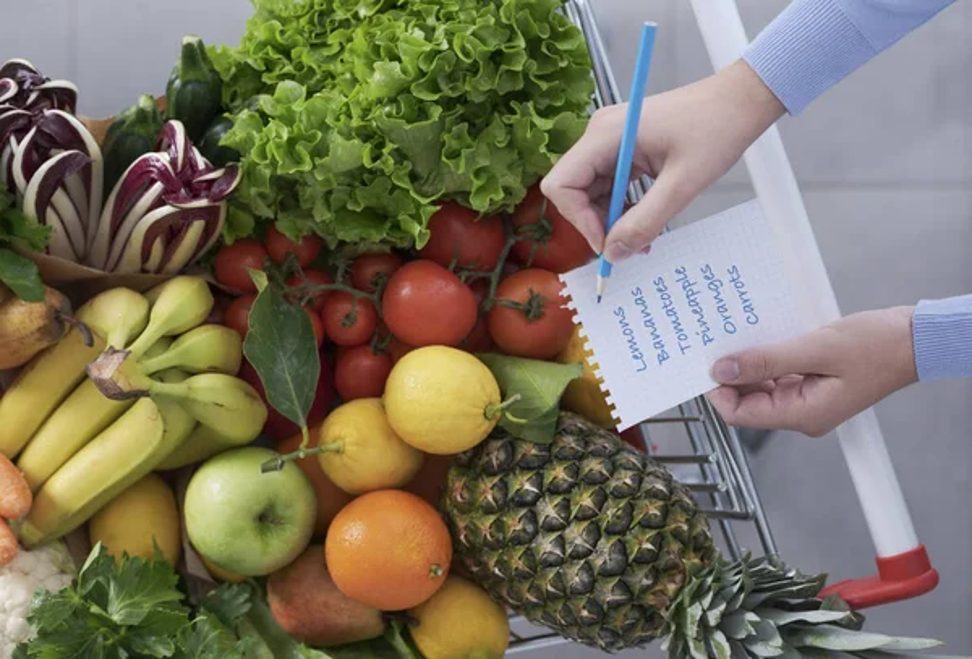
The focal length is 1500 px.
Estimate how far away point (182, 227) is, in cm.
96.5
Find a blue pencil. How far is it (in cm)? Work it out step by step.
Pixel: (627, 144)
Endpoints: (598, 300), (650, 25)
Apparent size = √((650 - 598)² + (300 - 25)²) = 280 px
Actual size ≈ 15.5 cm
Distance from the camera = focal length × actual size / apparent size = 1500 × 15.5 / 280 = 83.0 cm
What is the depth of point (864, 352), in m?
0.90
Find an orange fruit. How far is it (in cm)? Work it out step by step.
Pixel: (387, 549)
Endpoints: (326, 539), (451, 561)
Apparent size = √((451 - 326)² + (561 - 539)²) = 127 px
Actual size ≈ 7.8 cm
Distance from the camera = focal length × actual size / apparent size = 1500 × 7.8 / 127 = 92.1 cm
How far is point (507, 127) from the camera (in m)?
0.97
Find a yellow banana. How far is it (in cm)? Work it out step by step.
Pixel: (104, 470)
Endpoints: (21, 539), (179, 407)
Apparent size = √((179 - 21)² + (539 - 407)²) = 206 px
Actual size ≈ 13.0 cm
Distance from the camera = focal length × actual size / apparent size = 1500 × 13.0 / 206 = 94.7 cm
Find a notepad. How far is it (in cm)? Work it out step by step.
Pixel: (684, 310)
Endpoints: (596, 371), (778, 251)
Apparent size = √((778 - 596)² + (371 - 251)²) = 218 px
Actual size ≈ 13.3 cm
Distance from the camera = focal length × actual size / apparent size = 1500 × 13.3 / 218 = 91.5 cm
